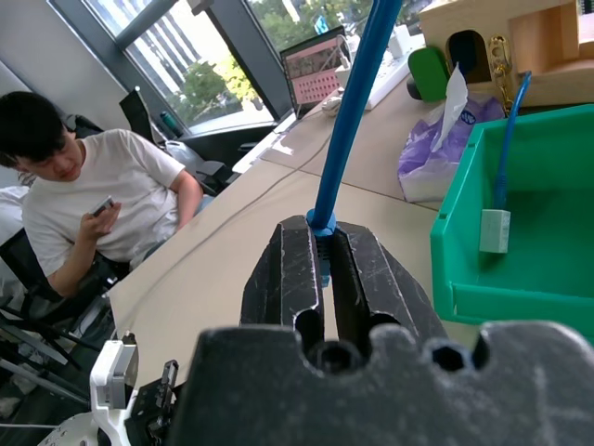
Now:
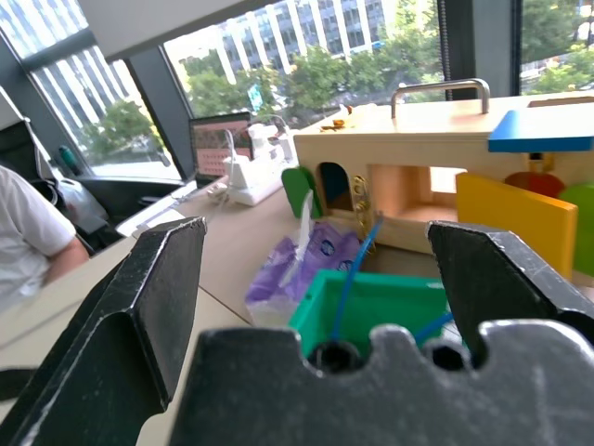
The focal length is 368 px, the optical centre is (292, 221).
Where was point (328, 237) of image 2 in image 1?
[466, 109]
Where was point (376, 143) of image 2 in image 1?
out of view
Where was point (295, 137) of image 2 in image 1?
[418, 16]
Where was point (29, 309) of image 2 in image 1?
[194, 230]
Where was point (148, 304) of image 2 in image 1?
on the gripper
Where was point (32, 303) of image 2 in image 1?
[195, 225]
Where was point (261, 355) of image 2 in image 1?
on the gripper
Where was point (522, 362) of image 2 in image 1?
on the gripper
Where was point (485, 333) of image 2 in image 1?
on the gripper
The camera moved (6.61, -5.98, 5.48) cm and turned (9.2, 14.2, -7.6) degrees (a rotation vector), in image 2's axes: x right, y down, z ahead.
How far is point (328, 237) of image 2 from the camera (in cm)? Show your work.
Match in image 1: (466, 109)
Lens distortion: small
With the camera's turn undone = (466, 109) rotated by (-9.2, -14.2, 7.6) degrees = (369, 193)
Shift in y = 193 - 237 = -44 px
Pixels from centre = 193 - 221 = -28 px
Depth = (focal length × move down - pixels from centre × move ahead) / shift = (368 × (-5.98) - (-28) × 5.48) / (-44) = (-2200.64 - (-153.44)) / (-44) = -2047.2 / (-44) = 46.5 cm
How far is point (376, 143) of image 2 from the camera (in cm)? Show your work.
Match in image 1: out of view, so can't triangulate
Depth ≈ 40.5 cm
